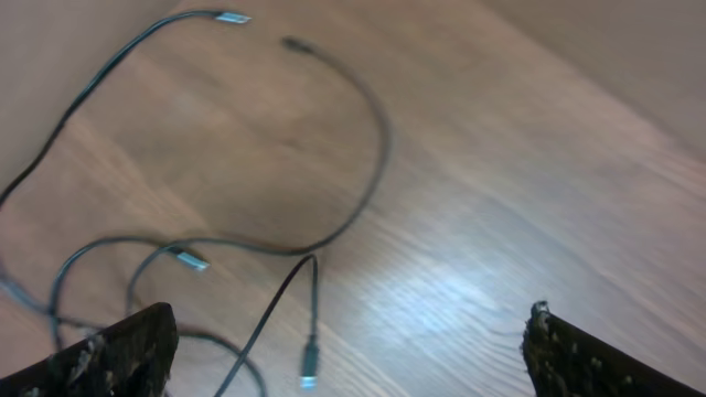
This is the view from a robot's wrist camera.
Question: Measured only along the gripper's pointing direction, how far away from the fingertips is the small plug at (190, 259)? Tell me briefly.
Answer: Approximately 8.9 inches.

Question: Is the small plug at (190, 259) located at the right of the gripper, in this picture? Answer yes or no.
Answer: no

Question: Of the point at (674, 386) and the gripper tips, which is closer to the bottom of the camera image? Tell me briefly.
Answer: The point at (674, 386) is closer to the bottom edge than the gripper tips.

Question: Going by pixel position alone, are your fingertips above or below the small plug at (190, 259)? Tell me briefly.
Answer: In the frame, the fingertips are below the small plug at (190, 259).

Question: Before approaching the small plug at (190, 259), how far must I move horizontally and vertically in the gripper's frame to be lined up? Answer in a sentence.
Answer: It's 6.6 inches left and 5.6 inches down.

